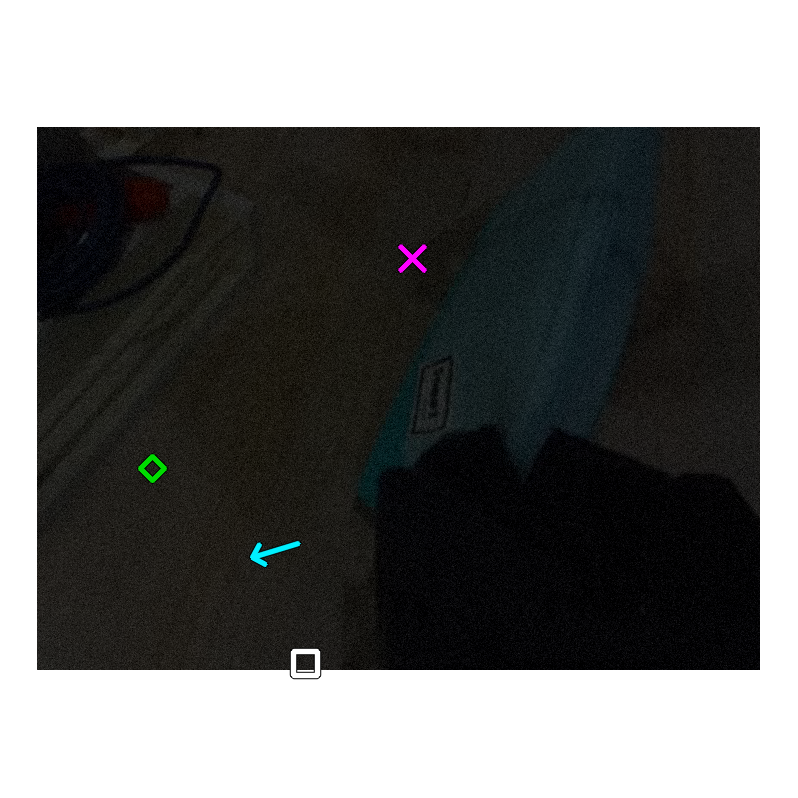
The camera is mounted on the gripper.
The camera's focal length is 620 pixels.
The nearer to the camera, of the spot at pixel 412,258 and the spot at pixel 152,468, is the spot at pixel 152,468.
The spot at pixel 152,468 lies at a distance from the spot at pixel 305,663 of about 10.8 centimetres.
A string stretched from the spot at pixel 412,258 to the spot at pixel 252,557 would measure 18.7 centimetres.
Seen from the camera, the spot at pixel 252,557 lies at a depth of 25.5 centimetres.
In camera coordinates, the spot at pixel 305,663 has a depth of 23.4 centimetres.
